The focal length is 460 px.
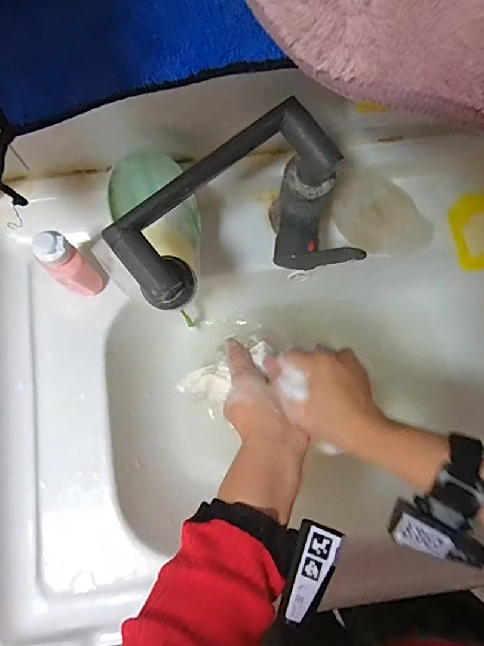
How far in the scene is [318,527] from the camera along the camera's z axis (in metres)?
0.34

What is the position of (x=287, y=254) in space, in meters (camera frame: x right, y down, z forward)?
(0.046, -0.069, 0.467)

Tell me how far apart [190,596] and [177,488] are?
0.793 feet

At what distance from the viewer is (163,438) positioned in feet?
1.80

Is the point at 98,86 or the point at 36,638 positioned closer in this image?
the point at 98,86

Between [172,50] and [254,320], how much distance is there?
0.42 metres

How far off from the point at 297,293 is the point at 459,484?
0.33 meters

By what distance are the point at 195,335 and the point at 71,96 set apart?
15.54 inches

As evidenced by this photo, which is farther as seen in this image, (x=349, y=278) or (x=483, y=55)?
(x=349, y=278)

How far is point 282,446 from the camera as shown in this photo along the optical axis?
38.1cm

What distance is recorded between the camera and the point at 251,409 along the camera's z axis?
400 millimetres

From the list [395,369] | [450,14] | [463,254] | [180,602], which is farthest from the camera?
[395,369]

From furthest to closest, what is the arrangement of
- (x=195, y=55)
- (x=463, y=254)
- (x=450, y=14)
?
(x=463, y=254), (x=195, y=55), (x=450, y=14)

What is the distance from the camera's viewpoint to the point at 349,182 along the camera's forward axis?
0.49 meters

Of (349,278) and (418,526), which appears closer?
(418,526)

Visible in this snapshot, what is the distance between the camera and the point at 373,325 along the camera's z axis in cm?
60.0

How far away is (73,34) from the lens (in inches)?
8.49

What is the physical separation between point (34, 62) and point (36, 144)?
0.845 ft

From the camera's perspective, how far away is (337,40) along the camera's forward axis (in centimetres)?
14.5

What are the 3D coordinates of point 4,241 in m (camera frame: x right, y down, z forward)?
(-0.253, -0.087, 0.491)

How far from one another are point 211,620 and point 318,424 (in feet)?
0.54

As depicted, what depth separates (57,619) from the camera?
0.43 m

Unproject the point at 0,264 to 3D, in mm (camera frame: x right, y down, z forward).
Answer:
(-256, -62, 489)
